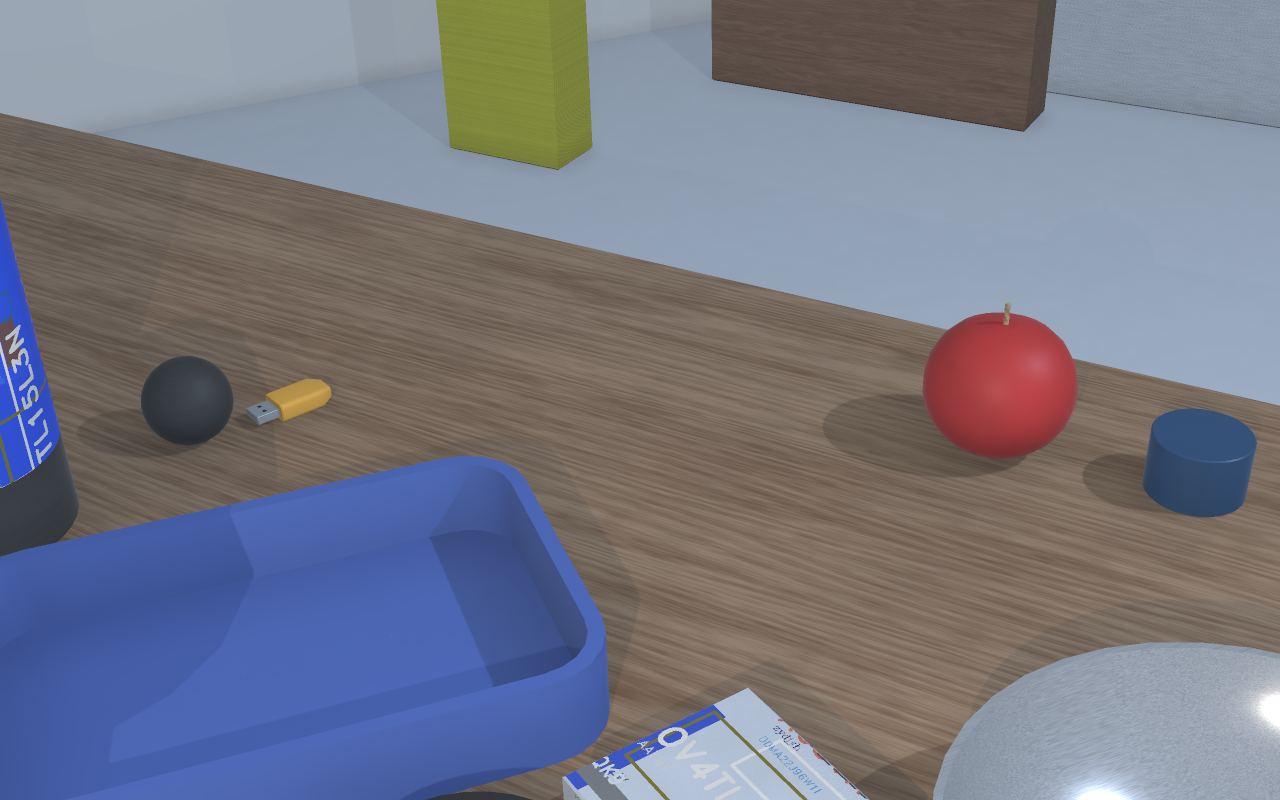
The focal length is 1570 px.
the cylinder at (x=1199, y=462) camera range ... 26 inches
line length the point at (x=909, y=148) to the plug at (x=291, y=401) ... 102 inches
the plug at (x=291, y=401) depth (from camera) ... 30 inches
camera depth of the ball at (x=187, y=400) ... 29 inches
